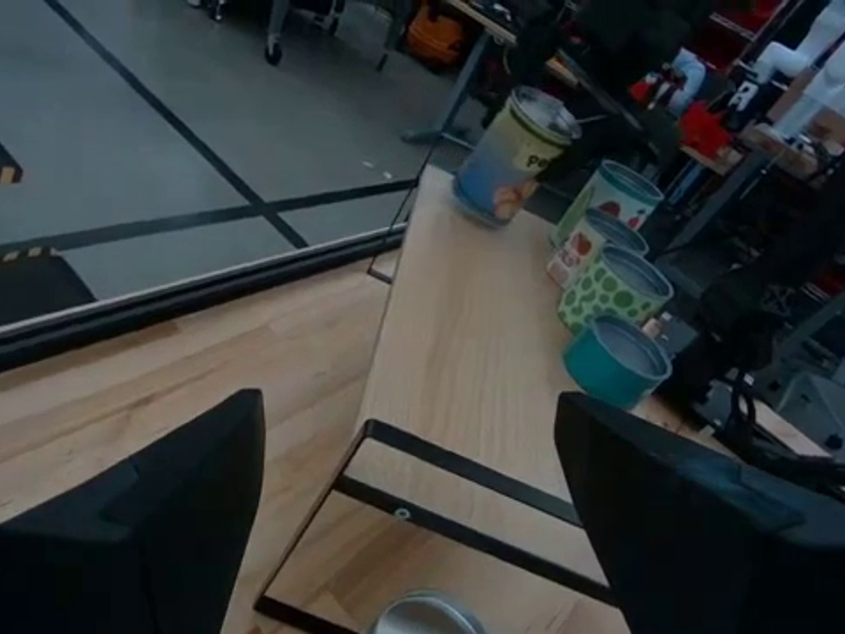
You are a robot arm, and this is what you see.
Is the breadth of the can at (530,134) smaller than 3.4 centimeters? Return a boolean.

False

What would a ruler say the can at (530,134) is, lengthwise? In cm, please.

11.7 centimeters

